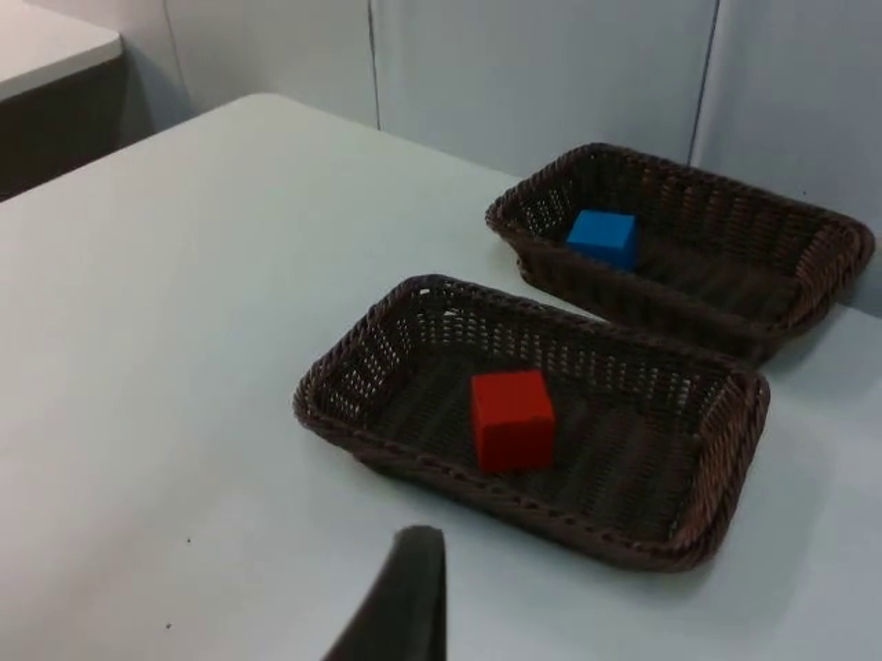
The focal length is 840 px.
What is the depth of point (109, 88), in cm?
137.2
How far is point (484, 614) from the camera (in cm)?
50.9
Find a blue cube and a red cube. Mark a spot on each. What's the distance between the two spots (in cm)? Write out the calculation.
Blue cube: pixel (601, 234), depth ~ 71.5 cm
Red cube: pixel (513, 413), depth ~ 55.2 cm
Offset in the image plane ~ 16.7 cm
Depth offset = 71.5 - 55.2 = 16.3 cm
Total distance = sqrt(offset in the image plane**2 + depth offset**2) = sqrt(16.7**2 + 16.3**2) = 23.3 cm
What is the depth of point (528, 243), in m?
0.712
